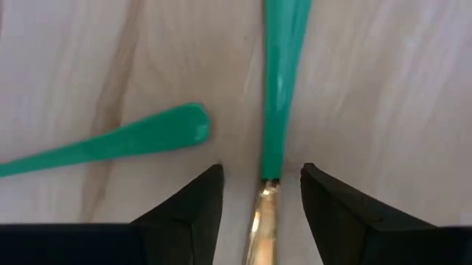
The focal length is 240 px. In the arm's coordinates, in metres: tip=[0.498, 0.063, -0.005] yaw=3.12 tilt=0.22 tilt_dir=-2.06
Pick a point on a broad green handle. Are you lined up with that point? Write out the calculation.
Broad green handle: at (172, 129)
Where the gripper would land: (259, 172)
Error right in the image: about -0.038 m
Error up in the image: about 0.020 m
Image right, in the arm's axes = (cos(yaw), sin(yaw)) = (cos(3.12), sin(3.12)) = (-1.000, 0.022)
Image up, in the arm's axes = (-sin(yaw), cos(yaw)) = (-0.022, -1.000)
Move = error right * image right + error up * image up = -0.038 * (-1.000, 0.022) + 0.020 * (-0.022, -1.000) = (0.038, -0.021) m
Target = tip + move = (0.498, 0.063) + (0.038, -0.021) = (0.536, 0.042) m
Distance to move = sqrt(0.038^2 + (-0.021)^2) = 0.043 m
Lined up (within 0.02 m)? 0.043 >= 0.02, so no
